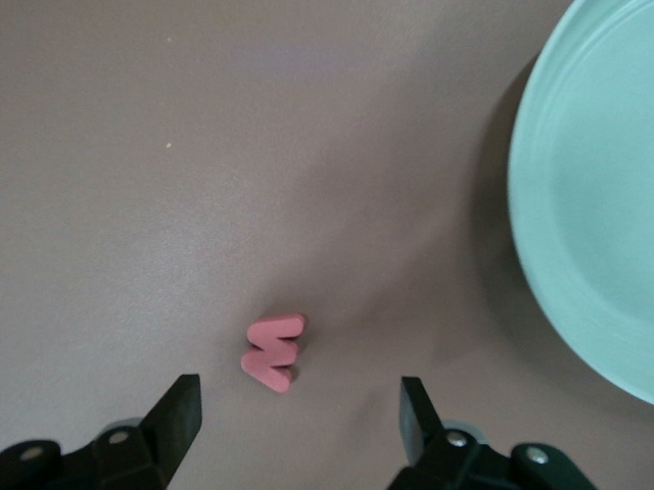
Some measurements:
[request] Lateral offset, tool tip to the blue plate at pixel (582, 145)?
[reply] right by 118 mm
[request] Which vertical adjustment, up or down in the camera picture, aims the jaws straight at the blue plate at pixel (582, 145)?
[reply] up
[request] How much farther forward along the tool axis is the blue plate at pixel (582, 145) than the fingertips?
[reply] roughly 13 mm
